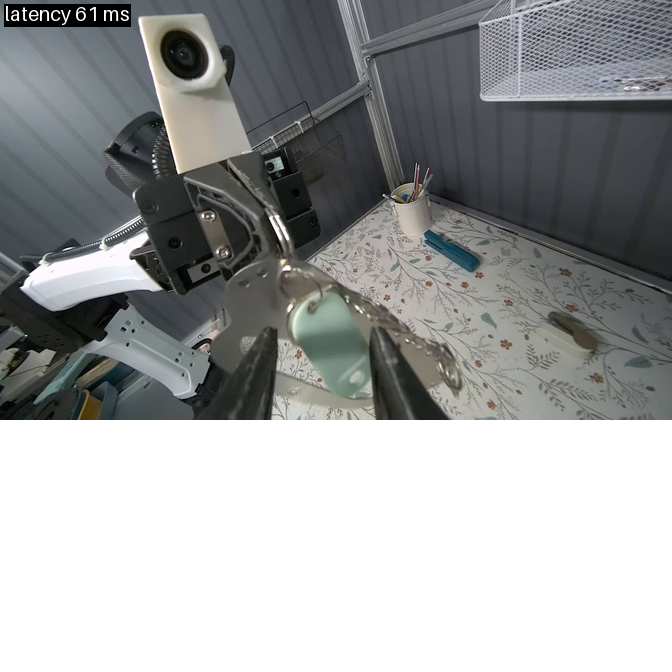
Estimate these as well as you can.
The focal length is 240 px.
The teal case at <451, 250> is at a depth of 23 inches.
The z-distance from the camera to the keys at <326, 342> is 3 inches.
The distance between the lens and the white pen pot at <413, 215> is 26 inches.
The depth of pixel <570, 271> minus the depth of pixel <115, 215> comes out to -5 inches.
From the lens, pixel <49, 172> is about 20 inches away.
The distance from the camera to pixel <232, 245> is 5 inches.
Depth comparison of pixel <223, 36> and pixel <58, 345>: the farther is pixel <223, 36>.
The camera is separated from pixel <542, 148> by 19 inches.
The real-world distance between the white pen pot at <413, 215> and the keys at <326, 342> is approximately 25 inches.
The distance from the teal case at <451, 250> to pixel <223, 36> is 29 inches.
